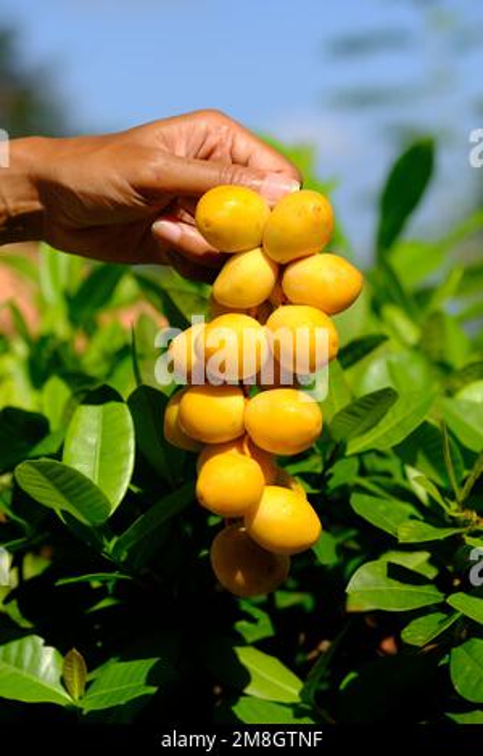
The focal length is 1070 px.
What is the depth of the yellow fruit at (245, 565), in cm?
83.6
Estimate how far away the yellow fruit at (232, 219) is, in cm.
82.2
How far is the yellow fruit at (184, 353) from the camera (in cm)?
81.3
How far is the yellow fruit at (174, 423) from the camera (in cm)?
85.3
